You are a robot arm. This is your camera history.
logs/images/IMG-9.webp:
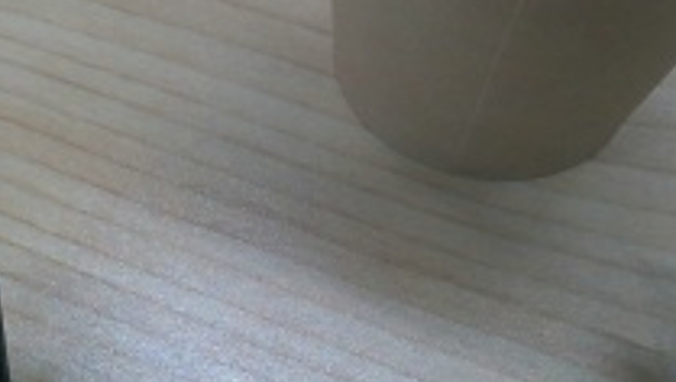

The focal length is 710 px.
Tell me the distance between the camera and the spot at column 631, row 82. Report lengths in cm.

9.9 cm.

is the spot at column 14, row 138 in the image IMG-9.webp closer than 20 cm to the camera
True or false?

True.

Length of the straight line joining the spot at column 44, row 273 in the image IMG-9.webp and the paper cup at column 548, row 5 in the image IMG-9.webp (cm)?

8.0 cm.

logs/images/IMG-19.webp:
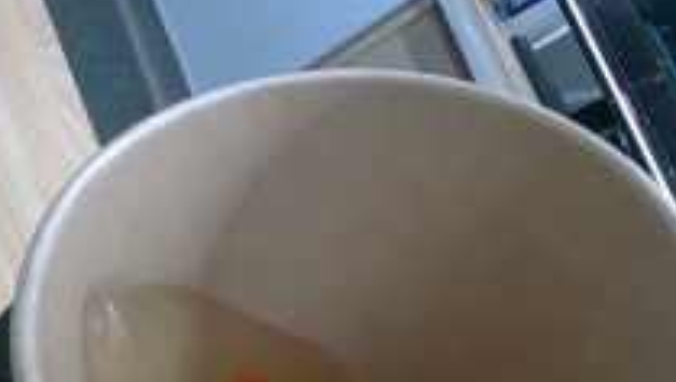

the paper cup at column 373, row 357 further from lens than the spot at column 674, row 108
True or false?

False.

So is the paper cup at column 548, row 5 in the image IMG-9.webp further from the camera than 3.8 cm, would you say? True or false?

True.

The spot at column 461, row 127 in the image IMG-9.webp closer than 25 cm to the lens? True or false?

True.

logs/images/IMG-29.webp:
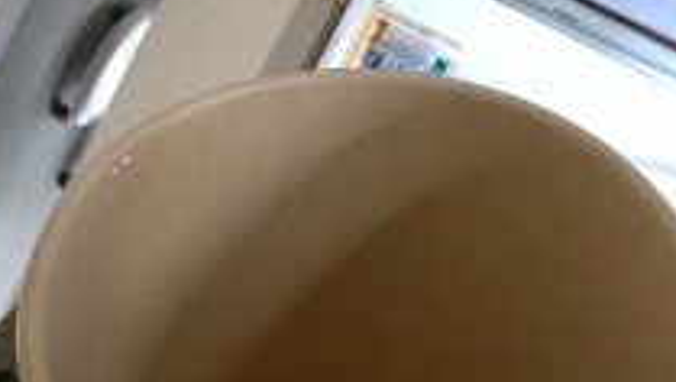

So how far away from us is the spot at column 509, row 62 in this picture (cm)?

149.8 cm.

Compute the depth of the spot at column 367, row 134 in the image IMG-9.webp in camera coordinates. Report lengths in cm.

12.3 cm.

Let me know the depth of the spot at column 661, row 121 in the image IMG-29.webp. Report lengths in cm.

151.0 cm.

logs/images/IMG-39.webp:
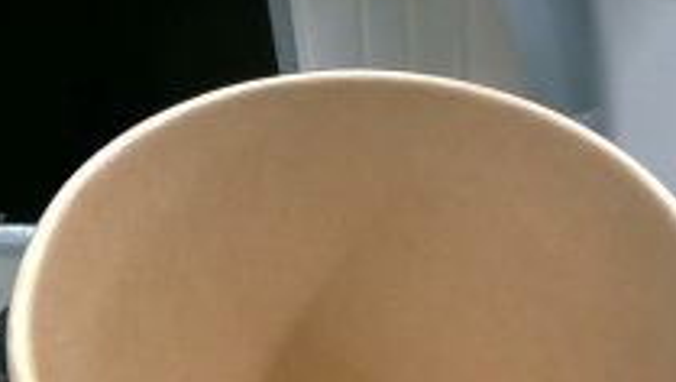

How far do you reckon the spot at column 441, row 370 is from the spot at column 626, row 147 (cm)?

156.7 cm.

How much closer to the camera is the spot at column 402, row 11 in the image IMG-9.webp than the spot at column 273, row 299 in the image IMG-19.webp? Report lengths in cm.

2.7 cm.

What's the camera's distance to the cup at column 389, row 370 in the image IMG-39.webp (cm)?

14.2 cm.

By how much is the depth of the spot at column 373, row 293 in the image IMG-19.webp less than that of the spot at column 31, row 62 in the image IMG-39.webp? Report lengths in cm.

79.8 cm.

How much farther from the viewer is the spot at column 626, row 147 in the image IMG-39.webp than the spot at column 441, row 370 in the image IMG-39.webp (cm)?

144.5 cm.

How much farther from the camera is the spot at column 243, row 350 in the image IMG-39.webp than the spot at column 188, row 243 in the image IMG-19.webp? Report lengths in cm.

3.1 cm.

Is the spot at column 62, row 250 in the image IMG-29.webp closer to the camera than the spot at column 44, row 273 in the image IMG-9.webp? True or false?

True.

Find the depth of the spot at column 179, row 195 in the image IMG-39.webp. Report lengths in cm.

9.4 cm.

